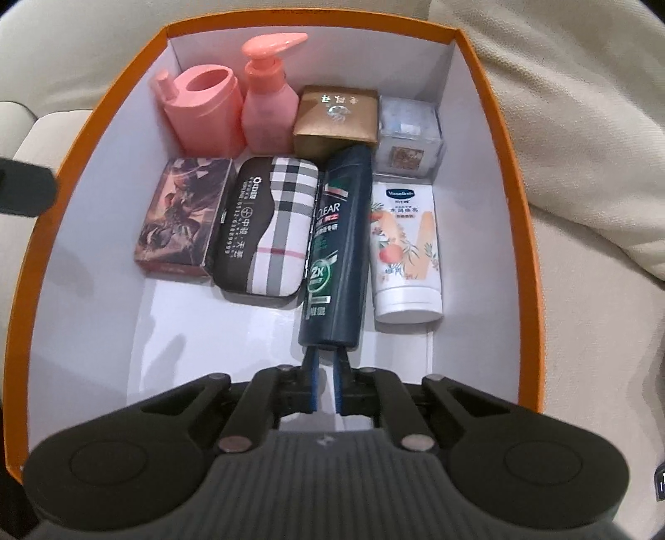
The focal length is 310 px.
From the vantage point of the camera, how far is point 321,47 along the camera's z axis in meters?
0.180

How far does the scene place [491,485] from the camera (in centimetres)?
3.9

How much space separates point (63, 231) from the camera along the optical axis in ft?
0.387

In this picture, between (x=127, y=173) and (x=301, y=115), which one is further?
(x=301, y=115)

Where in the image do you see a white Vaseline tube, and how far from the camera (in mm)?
(405, 249), 183 mm

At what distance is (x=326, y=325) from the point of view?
15.8 cm

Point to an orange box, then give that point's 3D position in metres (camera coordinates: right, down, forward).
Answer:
(498,137), at (0.086, -0.070, 0.121)

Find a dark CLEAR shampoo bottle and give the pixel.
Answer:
(338, 244)

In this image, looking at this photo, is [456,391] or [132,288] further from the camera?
[132,288]

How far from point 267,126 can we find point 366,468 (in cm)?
22.1

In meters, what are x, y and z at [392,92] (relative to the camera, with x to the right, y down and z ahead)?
(0.056, -0.149, 0.207)

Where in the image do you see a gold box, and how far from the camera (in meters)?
(336, 119), 0.197 meters

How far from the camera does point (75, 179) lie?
121mm

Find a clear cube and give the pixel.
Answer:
(409,133)

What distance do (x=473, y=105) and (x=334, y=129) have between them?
0.094 meters

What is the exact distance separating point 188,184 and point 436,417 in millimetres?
202

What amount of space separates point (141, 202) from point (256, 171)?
0.085m

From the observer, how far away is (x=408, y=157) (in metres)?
0.205

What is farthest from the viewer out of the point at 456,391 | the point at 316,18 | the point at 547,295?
the point at 547,295

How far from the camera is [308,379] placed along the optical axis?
0.097 meters

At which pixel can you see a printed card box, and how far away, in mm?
(183, 216), 187 mm

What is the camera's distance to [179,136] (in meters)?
0.206

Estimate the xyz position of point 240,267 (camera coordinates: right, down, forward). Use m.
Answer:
(-0.048, -0.009, 0.179)
